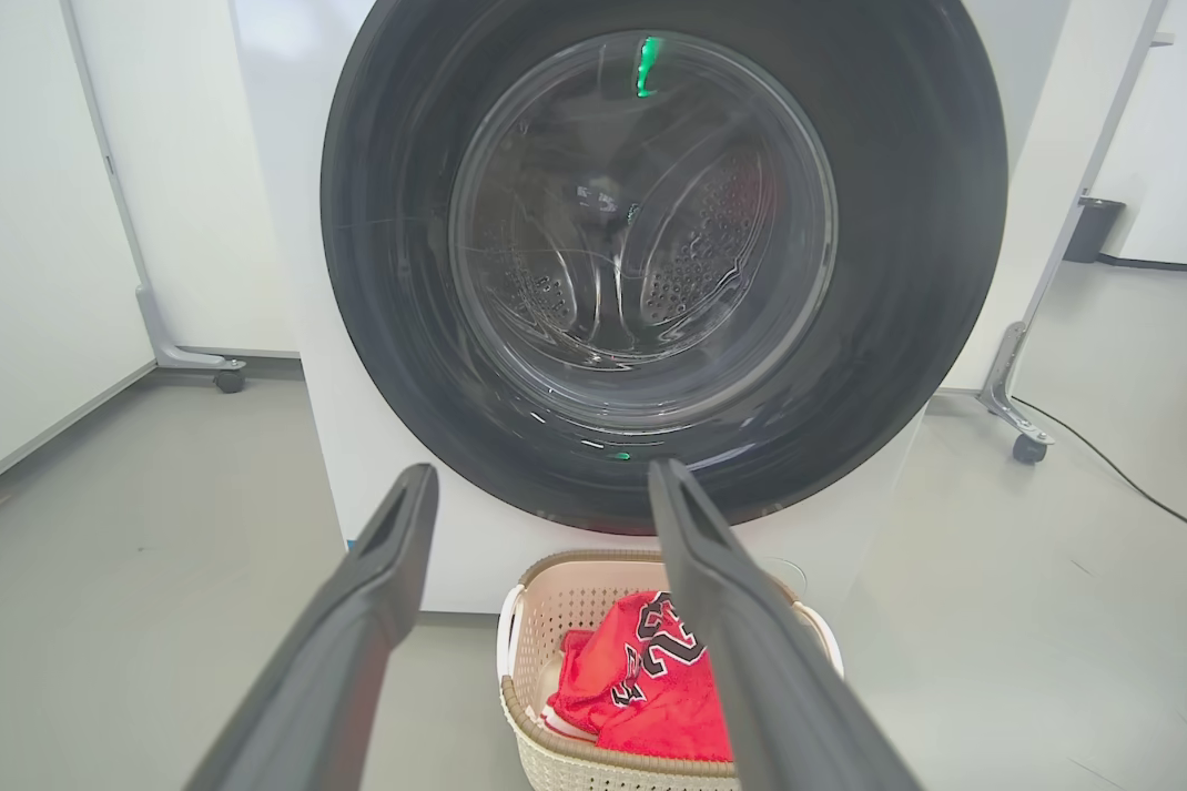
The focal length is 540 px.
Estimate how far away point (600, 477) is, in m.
0.505
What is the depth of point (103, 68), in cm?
85.3
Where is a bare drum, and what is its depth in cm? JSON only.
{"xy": [640, 237], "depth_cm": 45.9}
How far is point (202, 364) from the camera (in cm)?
107.9
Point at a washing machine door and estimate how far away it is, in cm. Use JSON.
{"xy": [381, 269], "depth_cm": 43.5}
